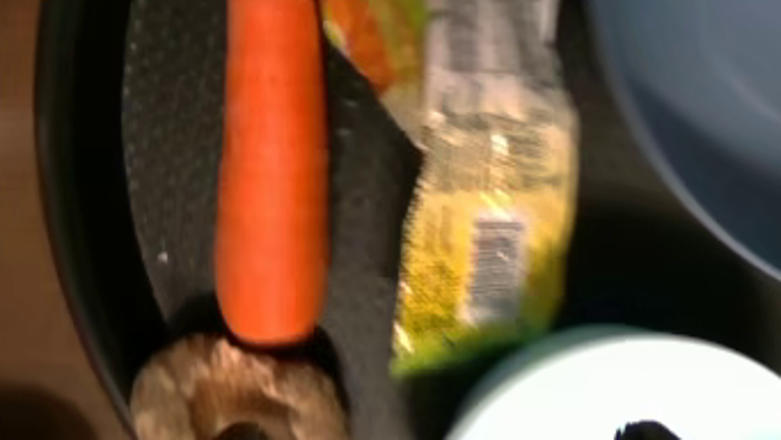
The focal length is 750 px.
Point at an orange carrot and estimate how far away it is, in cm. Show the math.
Position in the image: (271, 244)
Edges: (227, 77), (321, 77)
Span in the image = 321 - 227 = 94 px
Real span ≈ 2.4 cm
Distance = focal length * real span / span in the image = 750 * 2.4 / 94 = 19.1 cm
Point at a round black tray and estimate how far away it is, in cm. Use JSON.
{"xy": [129, 104], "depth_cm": 21.5}
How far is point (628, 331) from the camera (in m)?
0.233
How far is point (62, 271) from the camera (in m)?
0.207
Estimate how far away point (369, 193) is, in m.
0.225
